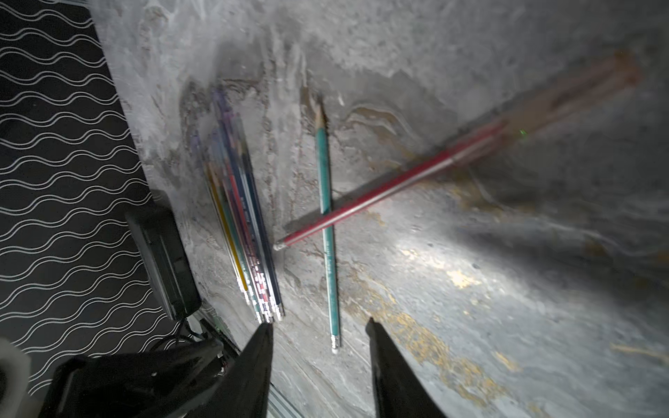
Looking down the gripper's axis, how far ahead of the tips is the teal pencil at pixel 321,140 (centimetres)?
Around 8.7 cm
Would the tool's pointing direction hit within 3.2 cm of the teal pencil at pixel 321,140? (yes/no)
No
